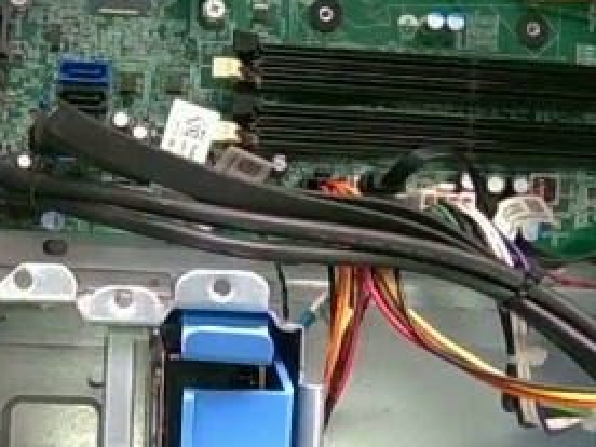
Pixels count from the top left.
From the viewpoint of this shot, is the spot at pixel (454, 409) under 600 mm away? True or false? True.
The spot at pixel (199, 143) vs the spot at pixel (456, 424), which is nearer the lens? spot at pixel (199, 143)
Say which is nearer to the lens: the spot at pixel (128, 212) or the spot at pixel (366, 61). spot at pixel (128, 212)
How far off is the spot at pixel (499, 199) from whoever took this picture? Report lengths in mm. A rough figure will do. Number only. 303
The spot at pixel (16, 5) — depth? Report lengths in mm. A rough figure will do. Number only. 287
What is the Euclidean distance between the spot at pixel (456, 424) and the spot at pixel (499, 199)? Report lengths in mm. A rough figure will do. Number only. 88
